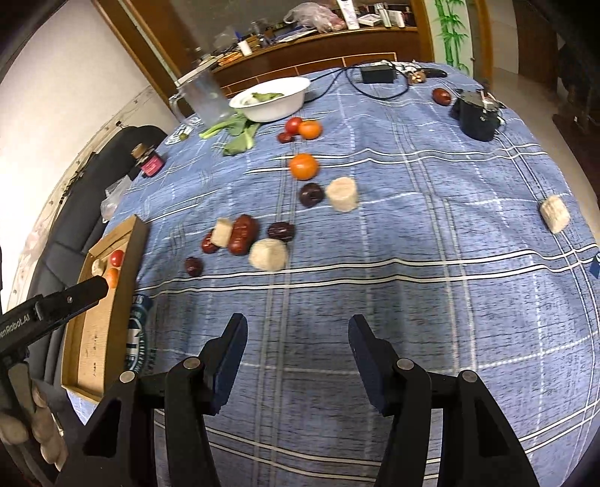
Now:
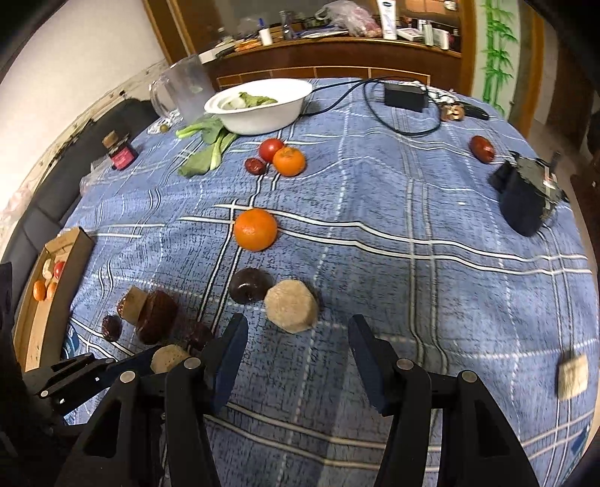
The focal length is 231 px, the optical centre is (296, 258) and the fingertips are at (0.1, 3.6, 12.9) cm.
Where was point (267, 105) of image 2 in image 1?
[279, 97]
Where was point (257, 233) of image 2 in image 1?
[306, 166]
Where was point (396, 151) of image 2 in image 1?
[381, 110]
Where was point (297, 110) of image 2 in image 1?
[302, 98]
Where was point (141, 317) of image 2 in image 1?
[232, 239]
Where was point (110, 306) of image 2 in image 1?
[187, 255]
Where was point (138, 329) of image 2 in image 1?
[229, 248]
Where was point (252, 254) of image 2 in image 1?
[305, 182]
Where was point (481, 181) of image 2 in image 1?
[444, 116]
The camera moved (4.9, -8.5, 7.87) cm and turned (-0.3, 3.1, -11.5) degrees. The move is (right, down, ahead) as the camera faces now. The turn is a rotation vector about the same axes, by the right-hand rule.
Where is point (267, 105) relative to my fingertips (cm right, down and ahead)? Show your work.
Same point in image 1: (279, 97)
Lens distortion: too large to triangulate
Estimated depth ≈ 22.2 cm
Right of the camera ≈ -3.3 cm
Down from the camera ≈ -17.7 cm
From the fingertips = (right, down, depth) − fingertips = (-3.3, -17.7, 22.2) − (0.1, 3.6, 12.9) = (-3.4, -21.3, 9.3) cm
Between the fingers? no
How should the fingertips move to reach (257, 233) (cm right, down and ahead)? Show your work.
Same point in image 1: (306, 166)
Lens distortion: too large to triangulate
Estimated depth ≈ 16.8 cm
Right of the camera = (x − centre x) × depth ÷ focal length = (257 − 296) × 16.8 ÷ 231 = -2.8 cm
Down from the camera = (y − centre y) × depth ÷ focal length = (233 − 258) × 16.8 ÷ 231 = -1.8 cm
From the fingertips = (right, down, depth) − fingertips = (-2.8, -1.8, 16.8) − (0.1, 3.6, 12.9) = (-2.9, -5.4, 3.9) cm
Between the fingers? no
